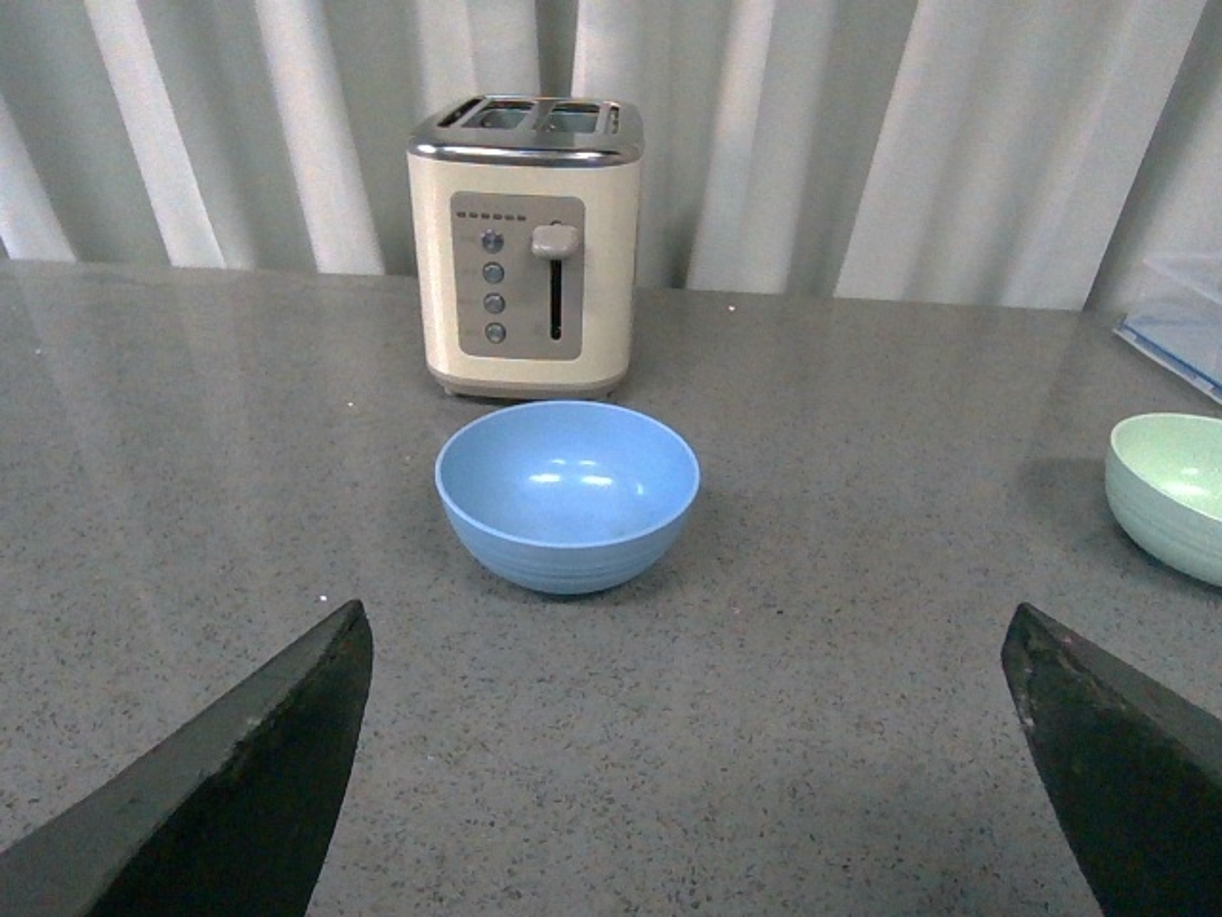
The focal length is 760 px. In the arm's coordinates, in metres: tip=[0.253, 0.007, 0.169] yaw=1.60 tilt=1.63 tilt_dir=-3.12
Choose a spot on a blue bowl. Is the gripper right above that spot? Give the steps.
Blue bowl: at (566, 493)
Where the gripper would land: below the image
Gap right in the image ≈ -0.028 m
Gap up in the image ≈ 0.314 m
Image right, in the arm's axes = (cos(yaw), sin(yaw)) = (cos(1.60), sin(1.60)) = (-0.029, 1.000)
Image up, in the arm's axes = (-sin(yaw), cos(yaw)) = (-1.000, -0.029)
Move = gap right × image right + gap up × image up = -0.028 × (-0.029, 1.000) + 0.314 × (-1.000, -0.029) = (-0.313, -0.037) m
New position = tip + move = (0.253, 0.007) + (-0.313, -0.037) = (-0.060, -0.030) m
Distance to move = √((-0.313)² + (-0.037)²) = 0.315 m
Lined up (within 0.02 m)? 0.315 ≥ 0.02, so no
